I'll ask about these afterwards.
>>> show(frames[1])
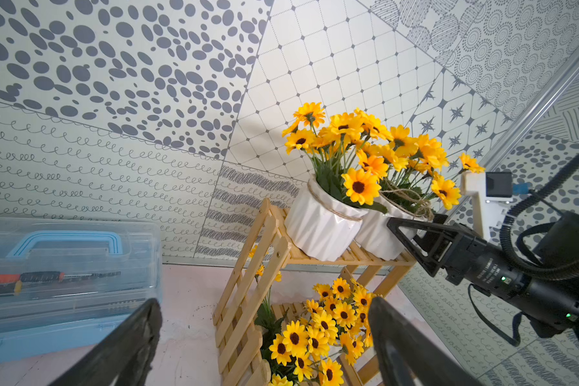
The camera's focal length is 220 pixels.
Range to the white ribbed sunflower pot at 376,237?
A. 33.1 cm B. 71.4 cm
A.
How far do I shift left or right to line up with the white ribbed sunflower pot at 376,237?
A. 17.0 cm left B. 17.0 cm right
B.
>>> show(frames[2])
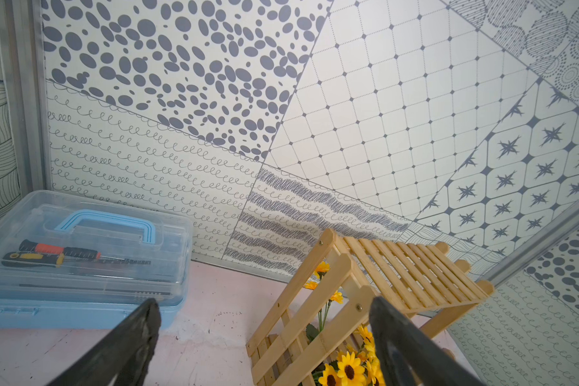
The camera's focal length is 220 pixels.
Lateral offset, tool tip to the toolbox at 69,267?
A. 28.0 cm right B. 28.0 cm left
B.
